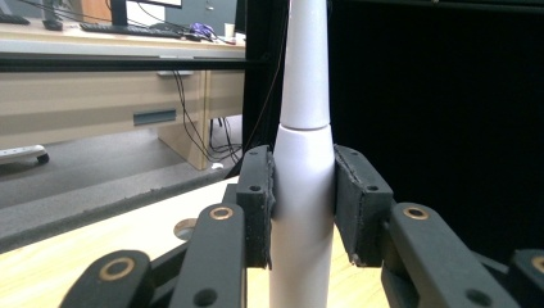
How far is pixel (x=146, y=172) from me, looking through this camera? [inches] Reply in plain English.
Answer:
From the viewpoint of this photo, pixel (x=146, y=172) is 62.9 inches away.
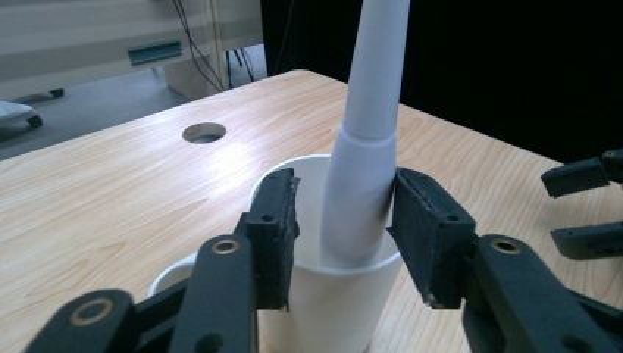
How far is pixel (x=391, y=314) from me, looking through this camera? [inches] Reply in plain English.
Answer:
From the viewpoint of this photo, pixel (x=391, y=314) is 8.1 inches away.
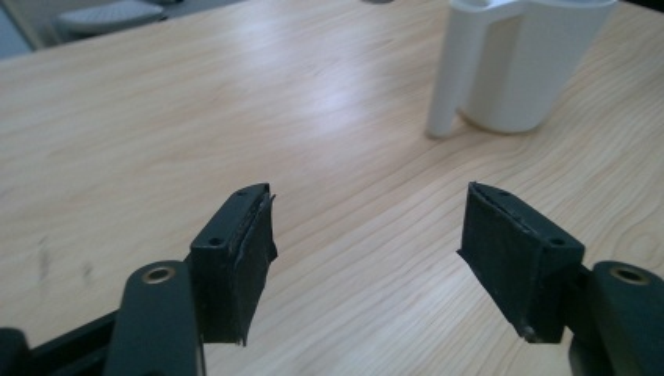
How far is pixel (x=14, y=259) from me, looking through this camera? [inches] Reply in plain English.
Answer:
From the viewpoint of this photo, pixel (x=14, y=259) is 7.6 inches away.
